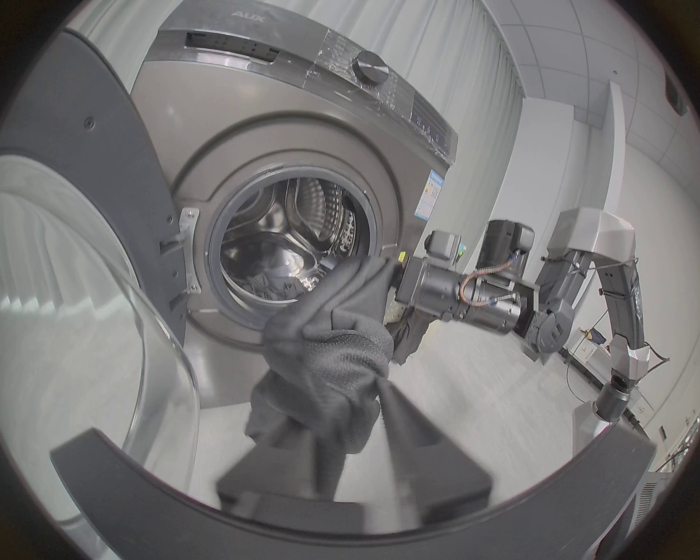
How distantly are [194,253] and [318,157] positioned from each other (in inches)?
9.17

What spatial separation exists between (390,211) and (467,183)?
1.569 meters

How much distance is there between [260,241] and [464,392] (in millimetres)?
1087

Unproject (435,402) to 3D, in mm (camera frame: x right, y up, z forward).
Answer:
(353, -515, 664)

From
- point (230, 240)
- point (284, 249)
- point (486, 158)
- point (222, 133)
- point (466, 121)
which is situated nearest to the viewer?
point (222, 133)

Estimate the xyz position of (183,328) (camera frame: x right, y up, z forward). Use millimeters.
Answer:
(-237, -70, 209)

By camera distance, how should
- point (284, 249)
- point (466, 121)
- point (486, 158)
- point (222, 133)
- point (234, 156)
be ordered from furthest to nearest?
point (486, 158) → point (466, 121) → point (284, 249) → point (234, 156) → point (222, 133)

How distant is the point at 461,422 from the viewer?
0.585 metres

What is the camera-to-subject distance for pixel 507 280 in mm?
171

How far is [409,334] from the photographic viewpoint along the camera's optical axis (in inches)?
27.95

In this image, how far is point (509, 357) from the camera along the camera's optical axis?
1.156 metres

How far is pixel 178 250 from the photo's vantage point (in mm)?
174

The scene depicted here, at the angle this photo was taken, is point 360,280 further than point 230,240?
No

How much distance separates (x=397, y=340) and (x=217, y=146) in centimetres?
77.0

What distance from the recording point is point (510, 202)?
181.2 cm

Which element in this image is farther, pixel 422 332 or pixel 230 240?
pixel 422 332

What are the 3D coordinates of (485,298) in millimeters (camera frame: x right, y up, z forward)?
(141, -20, 173)

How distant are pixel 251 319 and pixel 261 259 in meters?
0.335

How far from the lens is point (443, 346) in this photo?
41.36 inches

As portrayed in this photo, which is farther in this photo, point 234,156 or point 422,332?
point 422,332

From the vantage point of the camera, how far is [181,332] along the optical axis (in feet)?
0.670

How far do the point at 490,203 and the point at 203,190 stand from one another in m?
2.636

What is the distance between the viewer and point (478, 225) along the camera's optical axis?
1938mm
